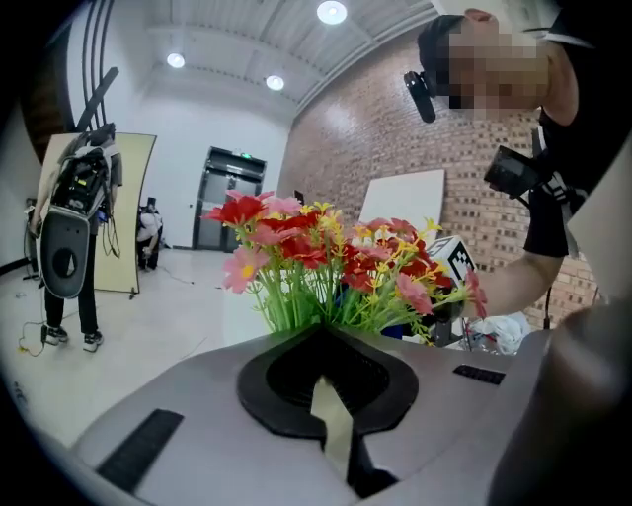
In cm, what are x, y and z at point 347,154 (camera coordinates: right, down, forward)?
(42.1, -161.8, 221.3)

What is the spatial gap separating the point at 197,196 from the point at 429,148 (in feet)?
17.61

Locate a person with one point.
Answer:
(87, 285)

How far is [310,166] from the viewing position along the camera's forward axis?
3.13 m

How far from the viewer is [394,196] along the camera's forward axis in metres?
1.45

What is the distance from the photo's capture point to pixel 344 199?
2217 millimetres

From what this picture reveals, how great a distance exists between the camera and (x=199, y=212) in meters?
3.69

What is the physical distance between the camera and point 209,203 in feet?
12.54

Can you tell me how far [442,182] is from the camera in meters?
1.06

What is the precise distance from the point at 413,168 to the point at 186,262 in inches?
168.73

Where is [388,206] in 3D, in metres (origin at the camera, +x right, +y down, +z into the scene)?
(0.713, -0.491, 1.485)

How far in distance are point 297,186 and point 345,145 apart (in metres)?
1.66

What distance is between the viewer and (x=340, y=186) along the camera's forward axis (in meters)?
2.31

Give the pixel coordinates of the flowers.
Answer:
(336,262)

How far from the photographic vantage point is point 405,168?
4.710 ft

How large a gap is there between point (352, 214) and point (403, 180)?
0.84 m

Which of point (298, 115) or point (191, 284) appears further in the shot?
point (298, 115)

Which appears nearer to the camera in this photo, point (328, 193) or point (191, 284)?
point (191, 284)
